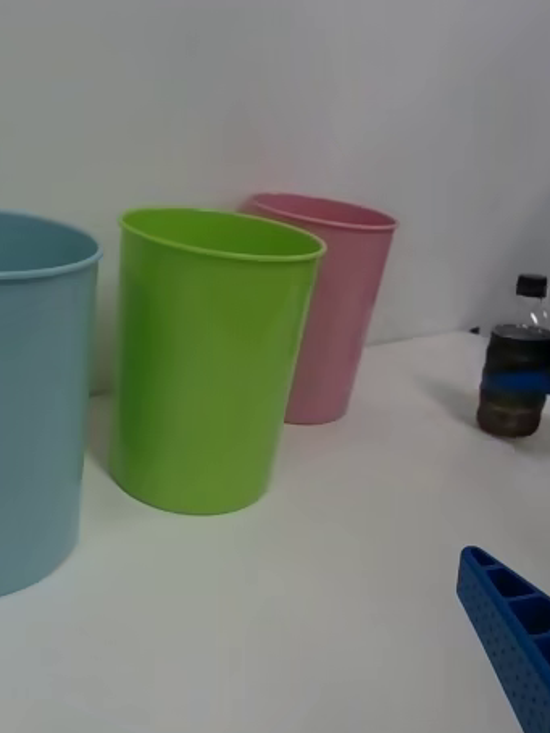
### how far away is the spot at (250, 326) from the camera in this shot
About 43.2 cm.

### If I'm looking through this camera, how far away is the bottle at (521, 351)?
About 67.9 cm.

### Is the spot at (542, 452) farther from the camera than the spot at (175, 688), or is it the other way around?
The spot at (542, 452).

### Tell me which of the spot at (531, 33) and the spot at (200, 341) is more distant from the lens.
The spot at (531, 33).

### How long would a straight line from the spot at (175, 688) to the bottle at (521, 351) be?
About 50.0 cm.

